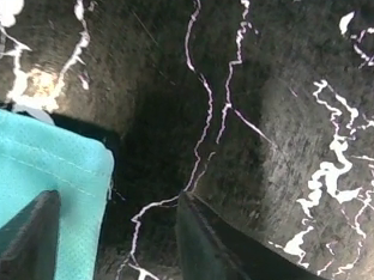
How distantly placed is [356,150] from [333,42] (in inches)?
1.34

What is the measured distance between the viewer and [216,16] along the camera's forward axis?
14.6 cm

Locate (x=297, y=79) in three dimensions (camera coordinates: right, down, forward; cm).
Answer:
(3.3, -1.8, 15.0)

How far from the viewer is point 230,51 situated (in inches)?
5.82

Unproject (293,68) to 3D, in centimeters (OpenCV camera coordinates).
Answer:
(3.2, -2.2, 14.9)

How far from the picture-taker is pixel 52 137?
144mm

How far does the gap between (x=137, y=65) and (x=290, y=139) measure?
53mm

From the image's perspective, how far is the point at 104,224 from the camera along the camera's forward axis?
0.157 m

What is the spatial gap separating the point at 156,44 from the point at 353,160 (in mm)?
71

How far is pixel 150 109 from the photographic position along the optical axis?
0.151 metres

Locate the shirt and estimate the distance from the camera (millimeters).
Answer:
(58,166), 146 millimeters

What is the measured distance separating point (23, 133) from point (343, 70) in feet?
0.329

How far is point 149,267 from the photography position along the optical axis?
160 mm

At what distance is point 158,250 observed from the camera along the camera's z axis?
0.521ft

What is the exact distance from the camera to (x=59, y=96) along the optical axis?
14.9 cm
